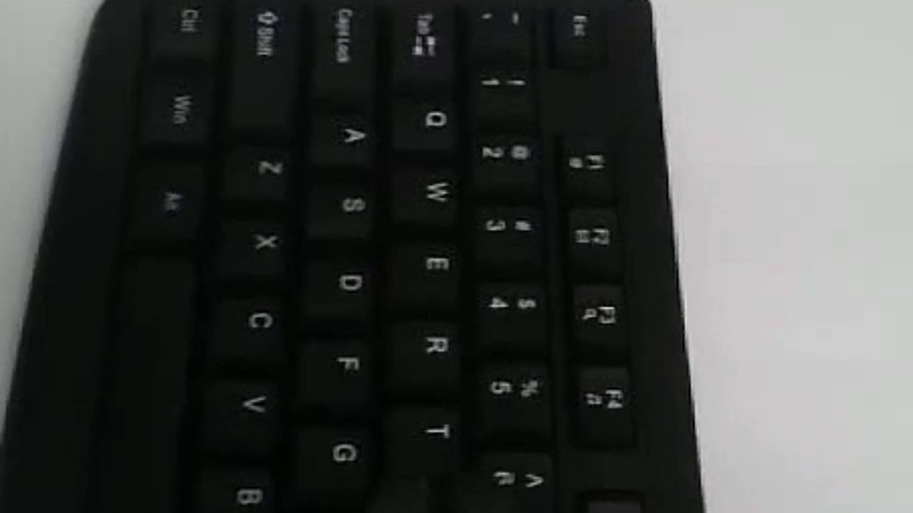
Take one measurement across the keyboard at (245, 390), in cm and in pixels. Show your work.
True size ≈ 14.3 cm
Opposite edges: (6, 416), (683, 345)
Apparent size = √((683 - 6)² + (416 - 345)²) = 681 px
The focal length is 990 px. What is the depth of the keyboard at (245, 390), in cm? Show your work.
Distance = focal length · true size / apparent size = 990 · 14.3 / 681 = 20.8 cm
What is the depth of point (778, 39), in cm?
26.6
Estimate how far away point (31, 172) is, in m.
0.239
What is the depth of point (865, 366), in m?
0.233
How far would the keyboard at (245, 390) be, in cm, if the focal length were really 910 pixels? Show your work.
Distance = focal length · true size / apparent size = 910 · 14.3 / 681 = 19.1 cm
